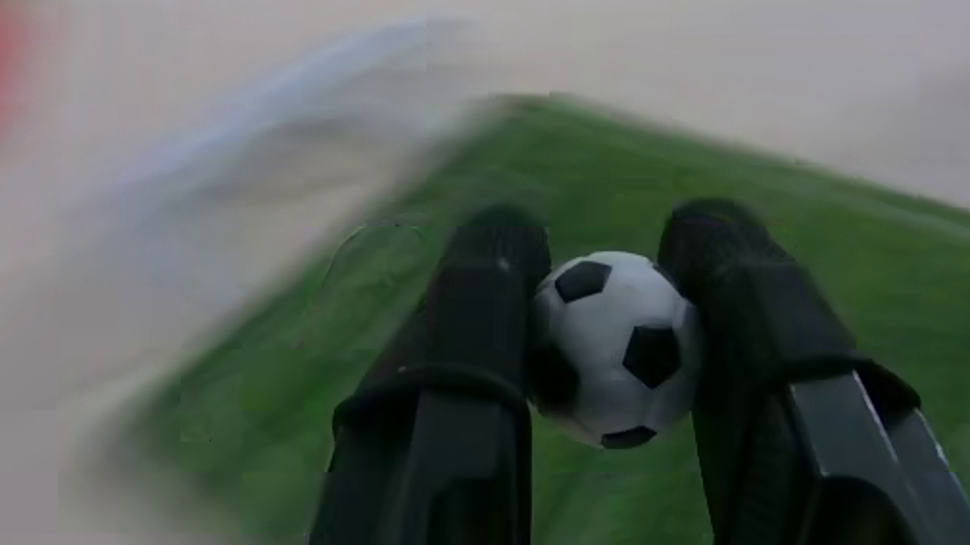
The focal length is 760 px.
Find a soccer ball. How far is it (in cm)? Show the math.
Location: (615, 344)
Opposite edges: (613, 448), (621, 252)
Apparent span = √((621 − 613)² + (448 − 252)²) = 196 px
Physical span ≈ 2.1 cm
Depth = focal length × physical span / apparent span = 760 × 2.1 / 196 = 8.1 cm
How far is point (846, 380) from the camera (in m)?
0.07
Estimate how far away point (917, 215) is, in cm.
23.5
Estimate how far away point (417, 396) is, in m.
0.06
